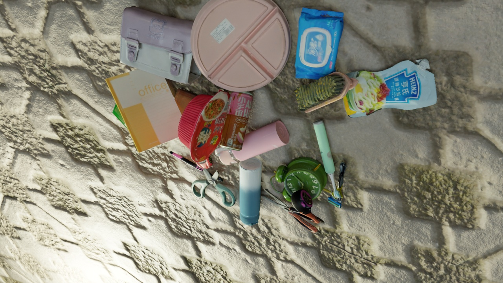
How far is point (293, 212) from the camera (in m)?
1.024
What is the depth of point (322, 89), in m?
0.768
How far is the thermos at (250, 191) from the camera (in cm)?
105.5
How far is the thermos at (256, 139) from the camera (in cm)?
95.5
